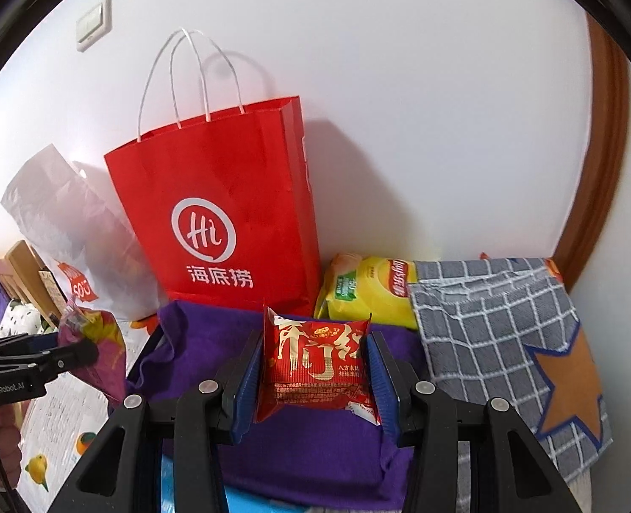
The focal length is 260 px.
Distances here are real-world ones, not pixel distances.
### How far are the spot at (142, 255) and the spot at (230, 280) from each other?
173 mm

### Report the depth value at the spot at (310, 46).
229 mm

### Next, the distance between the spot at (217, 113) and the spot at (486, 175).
368 mm

